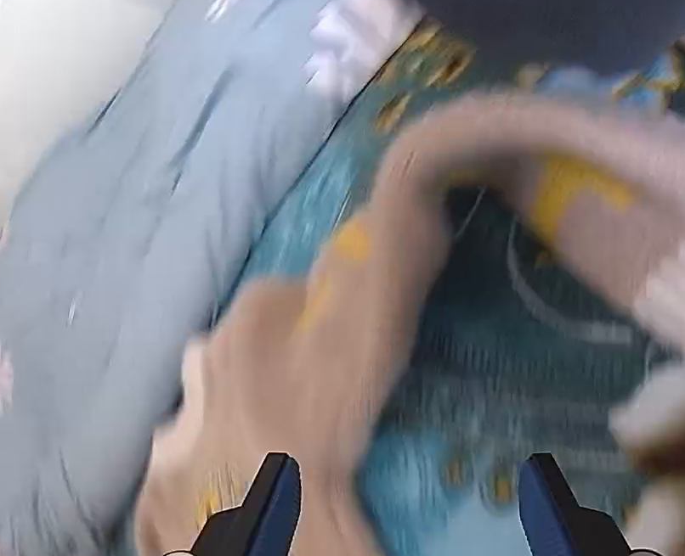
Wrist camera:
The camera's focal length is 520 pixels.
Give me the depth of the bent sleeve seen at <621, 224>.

around 139 mm

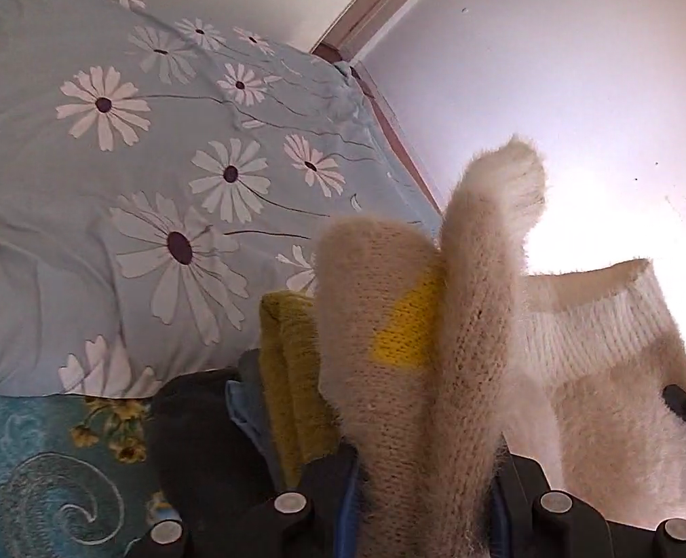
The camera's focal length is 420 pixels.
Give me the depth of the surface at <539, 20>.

around 1704 mm

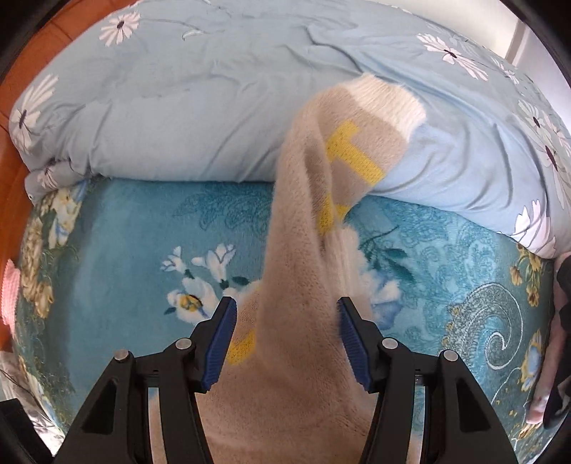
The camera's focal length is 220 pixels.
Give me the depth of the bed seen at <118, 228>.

around 233 mm

